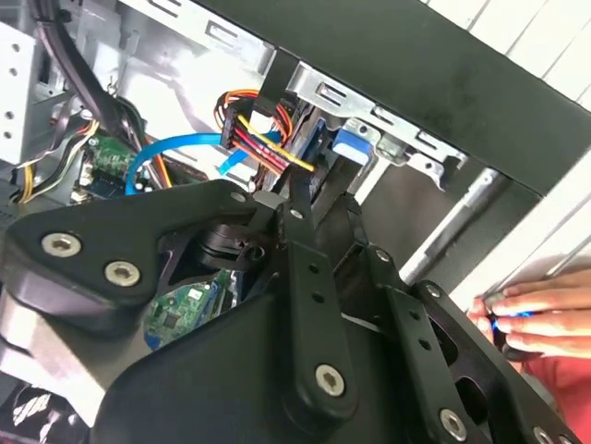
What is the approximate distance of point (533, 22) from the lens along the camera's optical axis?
283 millimetres

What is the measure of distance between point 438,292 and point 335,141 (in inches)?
3.14

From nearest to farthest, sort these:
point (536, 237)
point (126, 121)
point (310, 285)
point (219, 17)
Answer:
point (310, 285), point (219, 17), point (126, 121), point (536, 237)

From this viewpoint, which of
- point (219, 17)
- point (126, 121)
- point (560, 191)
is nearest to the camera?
point (219, 17)

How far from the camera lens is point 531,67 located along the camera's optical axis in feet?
0.971

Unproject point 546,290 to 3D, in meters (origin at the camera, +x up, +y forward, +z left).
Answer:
(-0.071, 0.367, -0.256)

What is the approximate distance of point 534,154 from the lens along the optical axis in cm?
15.0

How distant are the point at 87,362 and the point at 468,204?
161 millimetres

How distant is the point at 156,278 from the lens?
2.77 inches

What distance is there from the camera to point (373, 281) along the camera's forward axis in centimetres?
10.5

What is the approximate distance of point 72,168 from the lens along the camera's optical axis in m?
0.340

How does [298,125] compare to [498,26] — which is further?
[498,26]

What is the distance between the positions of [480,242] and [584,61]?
235mm

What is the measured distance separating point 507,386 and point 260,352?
0.061 meters

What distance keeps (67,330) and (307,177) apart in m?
0.106

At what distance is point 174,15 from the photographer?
0.133m

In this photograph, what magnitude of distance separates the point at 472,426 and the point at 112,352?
0.067m

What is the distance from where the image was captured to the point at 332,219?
14.5 centimetres

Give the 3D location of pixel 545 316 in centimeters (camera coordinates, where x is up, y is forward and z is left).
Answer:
(-9.4, 35.4, -24.6)

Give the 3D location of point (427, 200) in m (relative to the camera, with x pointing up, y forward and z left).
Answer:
(0.013, 0.228, -0.083)

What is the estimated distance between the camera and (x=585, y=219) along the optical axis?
36.3 centimetres

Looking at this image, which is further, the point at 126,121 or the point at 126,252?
the point at 126,121

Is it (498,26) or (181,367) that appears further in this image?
(498,26)
